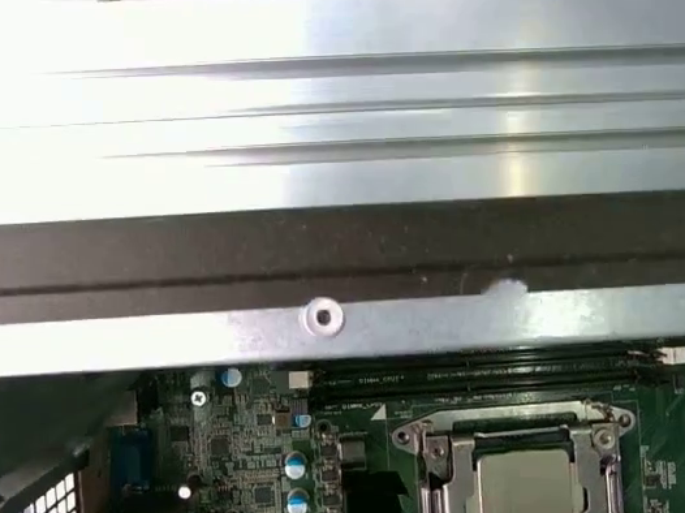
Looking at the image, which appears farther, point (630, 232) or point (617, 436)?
point (617, 436)

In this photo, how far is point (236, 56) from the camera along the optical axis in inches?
9.37

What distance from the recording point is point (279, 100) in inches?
9.41

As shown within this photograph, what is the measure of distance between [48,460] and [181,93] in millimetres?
166

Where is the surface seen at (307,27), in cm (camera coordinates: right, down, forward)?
(-1.6, -10.5, 24.0)

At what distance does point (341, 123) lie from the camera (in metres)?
0.241

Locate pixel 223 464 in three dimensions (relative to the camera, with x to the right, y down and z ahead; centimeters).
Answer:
(-4.8, 8.4, 20.5)

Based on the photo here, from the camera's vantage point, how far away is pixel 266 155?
23.8 centimetres

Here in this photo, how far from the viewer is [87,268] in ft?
0.206

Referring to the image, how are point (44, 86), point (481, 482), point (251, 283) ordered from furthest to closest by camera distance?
point (44, 86) > point (481, 482) > point (251, 283)

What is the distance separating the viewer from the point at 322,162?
9.45 inches

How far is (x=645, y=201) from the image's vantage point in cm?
6.5

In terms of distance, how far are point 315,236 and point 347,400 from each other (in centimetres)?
15.7

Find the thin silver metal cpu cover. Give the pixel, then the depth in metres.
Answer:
[522, 491], 0.204 metres

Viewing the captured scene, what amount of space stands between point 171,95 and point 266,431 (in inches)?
6.12

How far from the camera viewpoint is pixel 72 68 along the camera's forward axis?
9.22 inches

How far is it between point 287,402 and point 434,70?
16.4 centimetres

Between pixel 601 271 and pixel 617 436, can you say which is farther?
pixel 617 436
